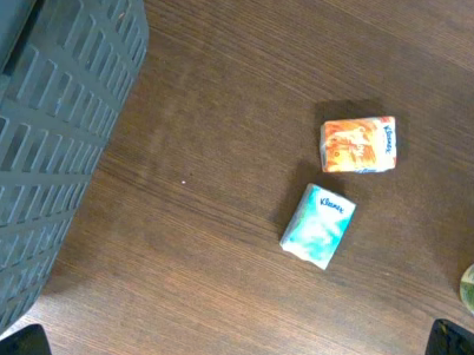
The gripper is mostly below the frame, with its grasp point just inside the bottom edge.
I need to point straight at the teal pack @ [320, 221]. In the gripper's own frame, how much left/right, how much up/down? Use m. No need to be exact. You'd move 0.08m right and 0.11m down.
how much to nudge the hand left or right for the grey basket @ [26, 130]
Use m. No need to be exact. 0.12m left, roughly.
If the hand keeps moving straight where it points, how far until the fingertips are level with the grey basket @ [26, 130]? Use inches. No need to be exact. Looks like 6in.
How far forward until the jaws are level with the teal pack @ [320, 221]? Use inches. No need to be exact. 11in ahead.
